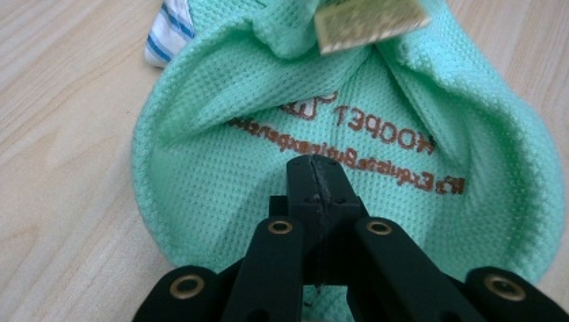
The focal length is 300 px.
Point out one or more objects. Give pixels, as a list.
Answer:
- tan tag (367, 19)

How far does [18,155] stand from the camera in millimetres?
114

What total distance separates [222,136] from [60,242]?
70 mm

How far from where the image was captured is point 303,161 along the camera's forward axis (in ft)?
0.313

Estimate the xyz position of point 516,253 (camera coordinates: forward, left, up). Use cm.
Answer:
(8.6, -6.9, -2.7)

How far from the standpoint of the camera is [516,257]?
8.6cm

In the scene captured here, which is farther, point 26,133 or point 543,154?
point 26,133

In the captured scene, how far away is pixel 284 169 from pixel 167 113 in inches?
1.64

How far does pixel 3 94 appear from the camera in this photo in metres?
0.122

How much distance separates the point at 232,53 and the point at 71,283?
0.096m

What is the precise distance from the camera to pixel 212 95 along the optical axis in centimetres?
9.8

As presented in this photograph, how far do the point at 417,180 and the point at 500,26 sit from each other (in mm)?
114

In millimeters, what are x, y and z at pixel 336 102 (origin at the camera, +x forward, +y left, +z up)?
(107, -19, 21)

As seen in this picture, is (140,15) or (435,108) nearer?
(435,108)

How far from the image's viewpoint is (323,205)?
7.6 centimetres

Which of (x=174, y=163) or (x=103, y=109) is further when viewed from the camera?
(x=103, y=109)

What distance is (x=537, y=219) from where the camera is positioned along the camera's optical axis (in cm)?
8.5

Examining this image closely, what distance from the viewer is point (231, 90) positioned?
0.323ft
